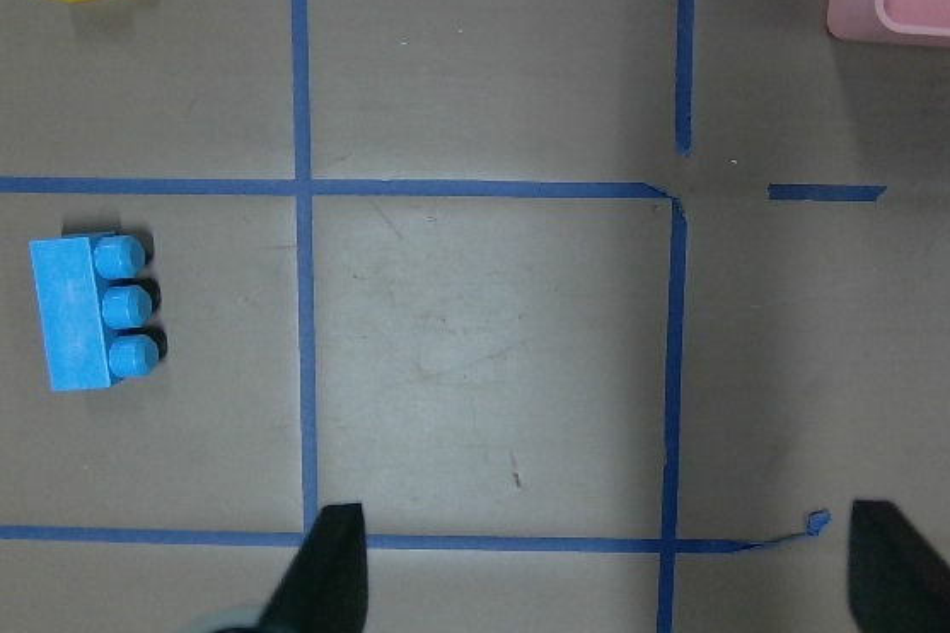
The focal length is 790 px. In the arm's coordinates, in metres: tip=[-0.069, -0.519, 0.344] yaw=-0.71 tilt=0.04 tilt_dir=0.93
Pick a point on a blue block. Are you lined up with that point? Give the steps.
Blue block: pixel (89, 313)
Where the gripper would land: (575, 273)
Offset right in the picture ~ -0.298 m
Offset up in the picture ~ -0.015 m
Picture right, in the arm's axes = (cos(yaw), sin(yaw)) = (cos(-0.71), sin(-0.71)) = (0.758, -0.652)
Picture up, in the arm's axes = (-sin(yaw), cos(yaw)) = (0.652, 0.758)
Move = offset right * picture right + offset up * picture up = -0.298 * (0.758, -0.652) + (-0.015) * (0.652, 0.758) = (-0.236, 0.183) m
Goal = tip + move = (-0.069, -0.519) + (-0.236, 0.183) = (-0.305, -0.336) m
Distance to move = sqrt((-0.236)**2 + 0.183**2) = 0.299 m
Lined up (within 0.02 m)? 0.299 >= 0.02, so no
